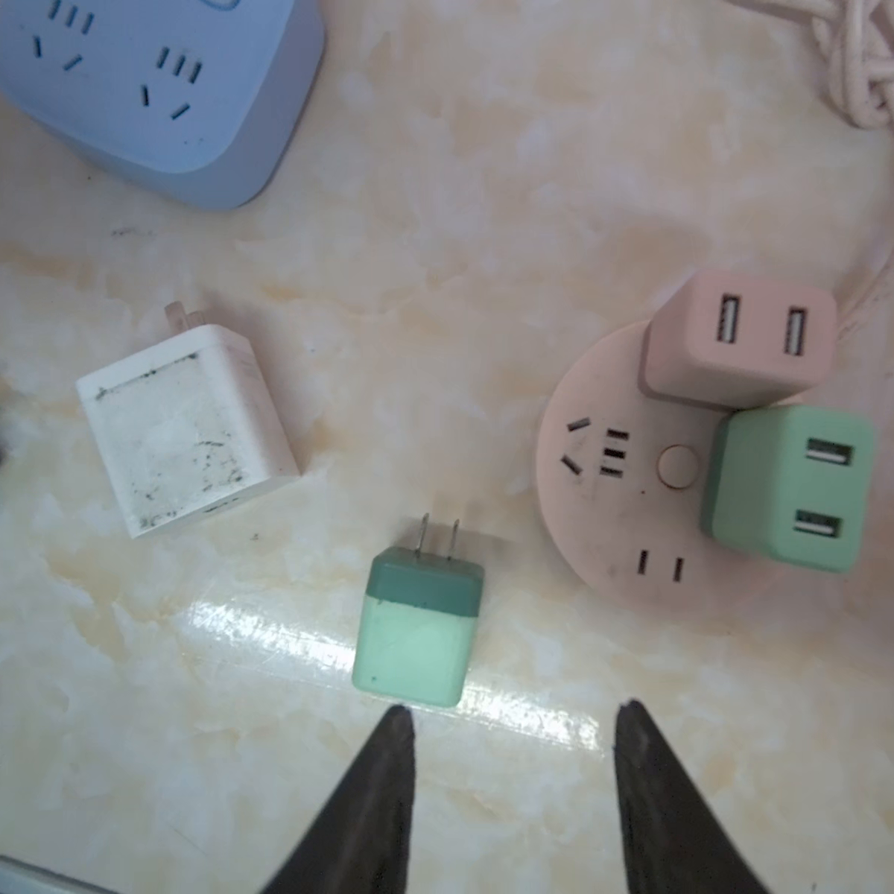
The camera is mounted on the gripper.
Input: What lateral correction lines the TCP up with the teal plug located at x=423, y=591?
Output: left 32 mm
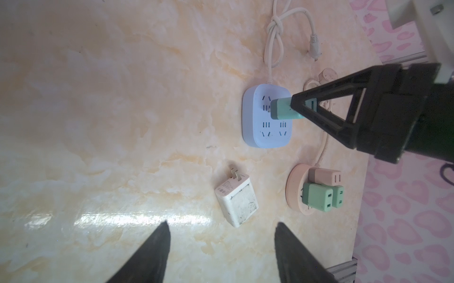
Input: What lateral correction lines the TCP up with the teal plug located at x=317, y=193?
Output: right 181 mm
